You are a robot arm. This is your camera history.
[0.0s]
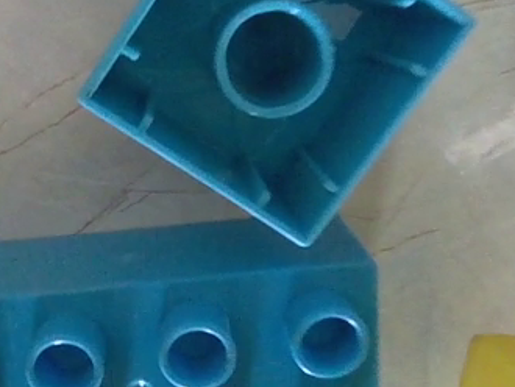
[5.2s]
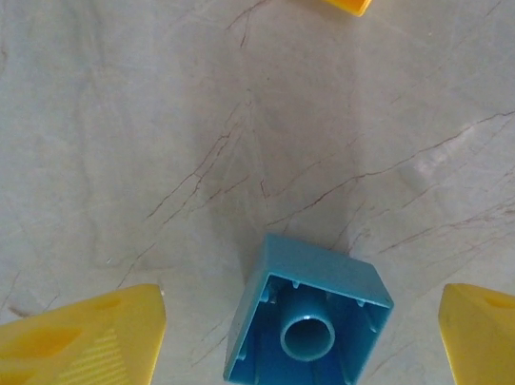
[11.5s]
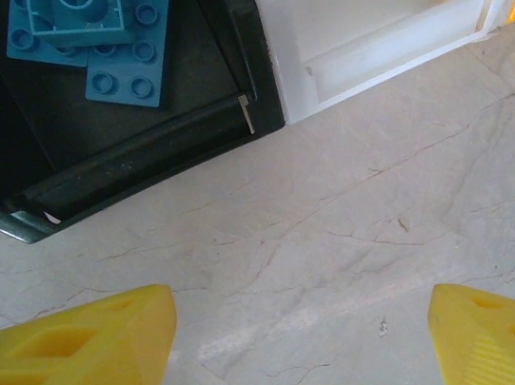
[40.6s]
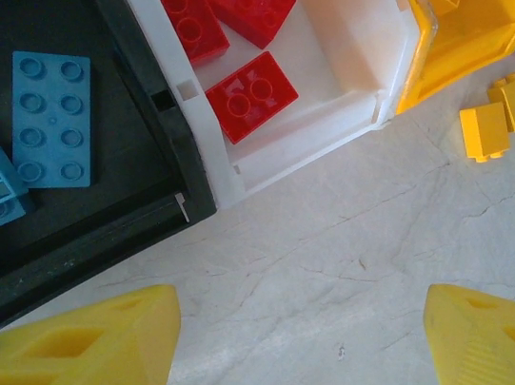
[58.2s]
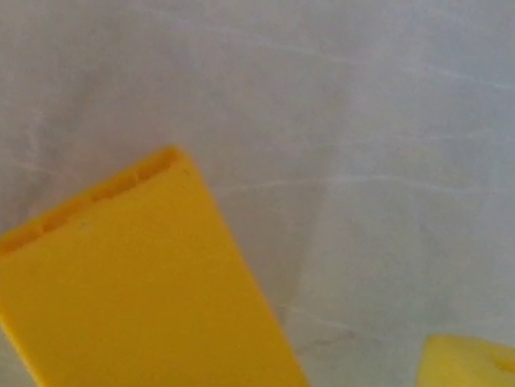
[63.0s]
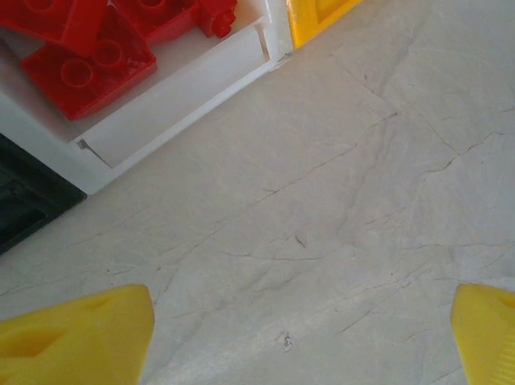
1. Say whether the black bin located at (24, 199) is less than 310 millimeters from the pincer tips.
yes
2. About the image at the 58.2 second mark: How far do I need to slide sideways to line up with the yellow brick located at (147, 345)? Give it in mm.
5 millimeters to the left
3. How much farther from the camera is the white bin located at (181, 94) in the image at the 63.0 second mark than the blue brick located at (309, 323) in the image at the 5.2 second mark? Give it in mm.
71 millimeters
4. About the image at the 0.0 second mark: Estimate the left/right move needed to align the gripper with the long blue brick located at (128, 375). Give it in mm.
8 millimeters to the left
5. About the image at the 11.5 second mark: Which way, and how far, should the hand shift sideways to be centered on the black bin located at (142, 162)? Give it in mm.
64 millimeters to the left
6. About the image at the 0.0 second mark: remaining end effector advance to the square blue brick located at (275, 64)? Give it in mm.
about 12 millimeters
